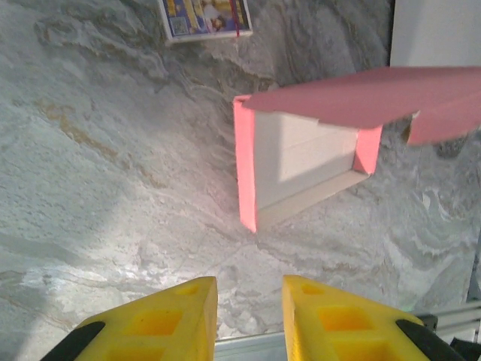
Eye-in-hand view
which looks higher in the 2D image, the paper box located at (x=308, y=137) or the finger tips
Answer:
the paper box located at (x=308, y=137)
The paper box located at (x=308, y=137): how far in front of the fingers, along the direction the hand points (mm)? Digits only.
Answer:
265
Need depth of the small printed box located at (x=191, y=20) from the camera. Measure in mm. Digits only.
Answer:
264
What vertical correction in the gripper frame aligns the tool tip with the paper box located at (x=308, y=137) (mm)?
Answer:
down by 31
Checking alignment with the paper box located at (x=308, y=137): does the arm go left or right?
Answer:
right
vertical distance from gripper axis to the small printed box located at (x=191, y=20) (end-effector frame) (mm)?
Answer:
up by 88
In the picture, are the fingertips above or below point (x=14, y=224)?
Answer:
below
